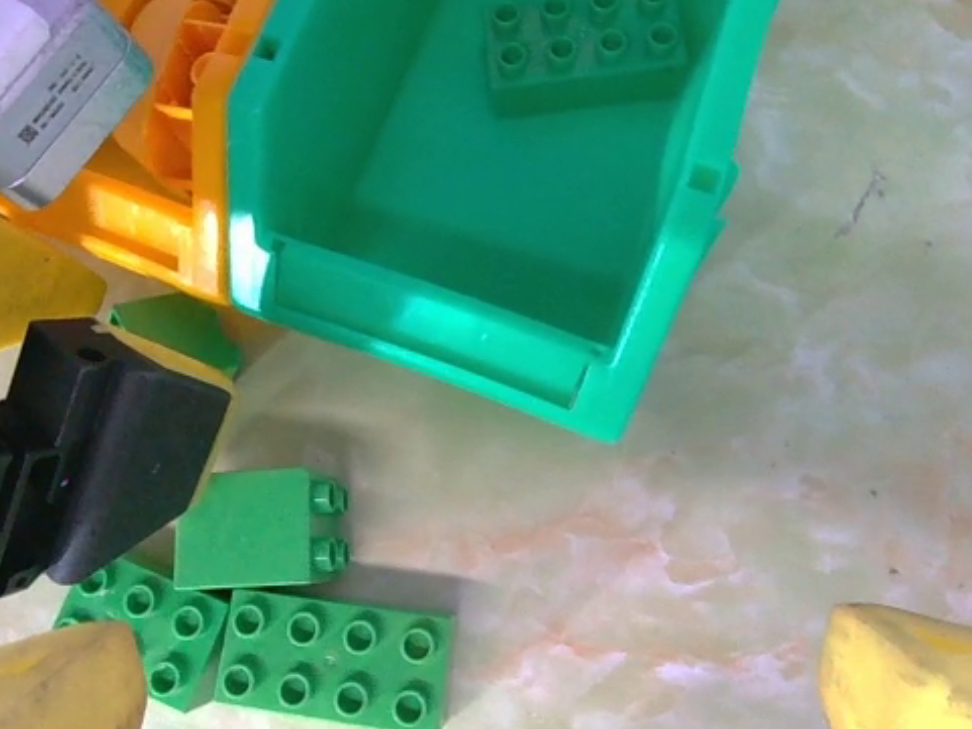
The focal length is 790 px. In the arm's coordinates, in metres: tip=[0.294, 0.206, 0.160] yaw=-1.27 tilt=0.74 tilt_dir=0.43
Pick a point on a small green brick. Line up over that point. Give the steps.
Small green brick: at (178, 322)
Spot straight below the gripper: (536, 612)
Offset right in the image ≈ -0.108 m
Offset up in the image ≈ 0.089 m
Image right, in the arm's axes = (cos(yaw), sin(yaw)) = (cos(-1.27), sin(-1.27)) = (0.296, -0.955)
Image up, in the arm's axes = (-sin(yaw), cos(yaw)) = (0.955, 0.296)
Move = offset right · image right + offset up · image up = -0.108 · (0.296, -0.955) + 0.089 · (0.955, 0.296) = (0.053, 0.129) m
Goal = tip + move = (0.294, 0.206) + (0.053, 0.129) = (0.347, 0.335) m
Length of the move = √(0.053² + 0.129²) = 0.139 m
Lined up before the move (within 0.02 m)? 0.139 ≥ 0.02, so no
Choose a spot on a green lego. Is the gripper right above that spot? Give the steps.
Green lego: at (308, 657)
Spot straight below the gripper: (536, 612)
Offset right in the image ≈ -0.062 m
Offset up in the image ≈ -0.010 m
Image right, in the arm's axes = (cos(yaw), sin(yaw)) = (cos(-1.27), sin(-1.27)) = (0.296, -0.955)
Image up, in the arm's axes = (-sin(yaw), cos(yaw)) = (0.955, 0.296)
Move = offset right · image right + offset up · image up = -0.062 · (0.296, -0.955) + (-0.010) · (0.955, 0.296) = (-0.028, 0.056) m
Goal = tip + move = (0.294, 0.206) + (-0.028, 0.056) = (0.266, 0.262) m
Length of the move = √((-0.028)² + 0.056²) = 0.063 m
Lined up (within 0.02 m)? 0.063 ≥ 0.02, so no
